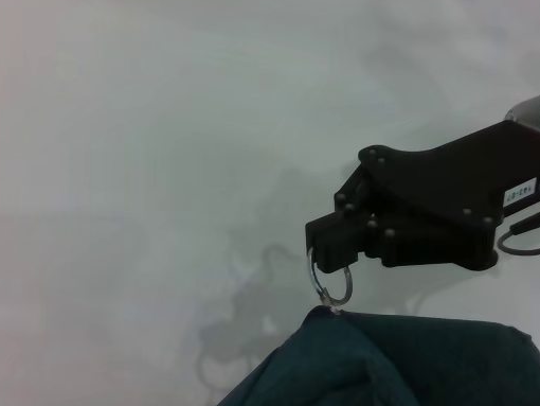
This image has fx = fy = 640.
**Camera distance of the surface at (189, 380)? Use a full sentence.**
From the lens, the surface at (189, 380) is about 0.348 metres away.

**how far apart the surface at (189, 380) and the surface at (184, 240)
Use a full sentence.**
A straight line from the surface at (189, 380) to the surface at (184, 240) would be 0.089 metres long.

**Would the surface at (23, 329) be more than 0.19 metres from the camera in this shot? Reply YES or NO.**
YES

